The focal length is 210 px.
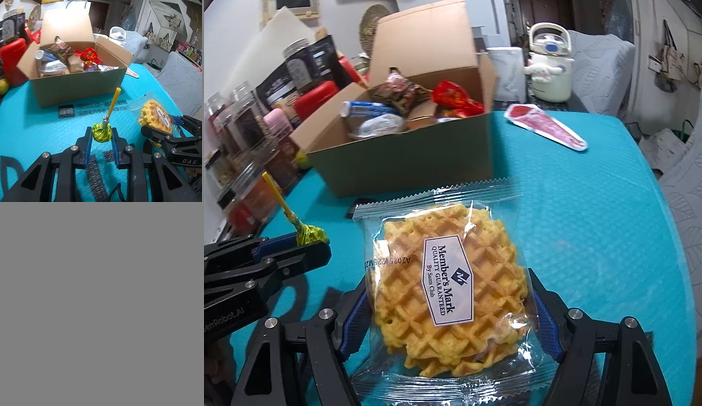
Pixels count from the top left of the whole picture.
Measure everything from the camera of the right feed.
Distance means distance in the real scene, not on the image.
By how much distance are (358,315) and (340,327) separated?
0.043 feet

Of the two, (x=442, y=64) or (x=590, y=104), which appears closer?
(x=442, y=64)

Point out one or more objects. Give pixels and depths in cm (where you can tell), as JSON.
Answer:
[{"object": "lollipop", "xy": [310, 236], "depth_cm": 12.4}, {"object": "clear-wrapped waffle pack", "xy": [447, 280]}, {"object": "red-and-white flat packet", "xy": [548, 131], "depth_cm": 28.6}, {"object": "white kettle", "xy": [550, 68], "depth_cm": 33.4}]

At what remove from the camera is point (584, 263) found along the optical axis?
15.2 centimetres

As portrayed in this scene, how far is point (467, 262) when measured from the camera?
0.306 ft

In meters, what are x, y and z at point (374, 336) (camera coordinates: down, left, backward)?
(0.066, 0.040, -0.085)

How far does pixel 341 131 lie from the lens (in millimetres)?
303

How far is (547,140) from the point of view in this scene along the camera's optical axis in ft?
0.92

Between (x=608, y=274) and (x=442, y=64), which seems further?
(x=442, y=64)

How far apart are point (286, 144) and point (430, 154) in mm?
384

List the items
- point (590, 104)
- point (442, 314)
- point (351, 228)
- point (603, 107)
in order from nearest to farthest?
point (442, 314), point (351, 228), point (603, 107), point (590, 104)

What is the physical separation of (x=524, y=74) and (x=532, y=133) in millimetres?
202

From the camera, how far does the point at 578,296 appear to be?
0.444 ft

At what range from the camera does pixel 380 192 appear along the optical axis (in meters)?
0.27

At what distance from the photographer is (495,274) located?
0.296ft

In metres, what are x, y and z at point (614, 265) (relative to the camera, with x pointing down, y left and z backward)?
(0.054, -0.143, -0.141)

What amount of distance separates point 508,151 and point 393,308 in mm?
251

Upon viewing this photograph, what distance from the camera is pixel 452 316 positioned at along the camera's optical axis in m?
0.08
